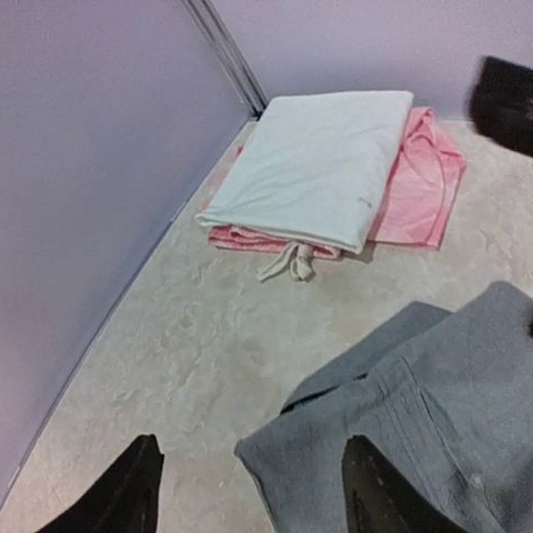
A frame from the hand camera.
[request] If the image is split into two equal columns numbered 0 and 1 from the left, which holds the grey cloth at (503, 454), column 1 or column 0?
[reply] column 1
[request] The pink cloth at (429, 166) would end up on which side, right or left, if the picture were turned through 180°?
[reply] left
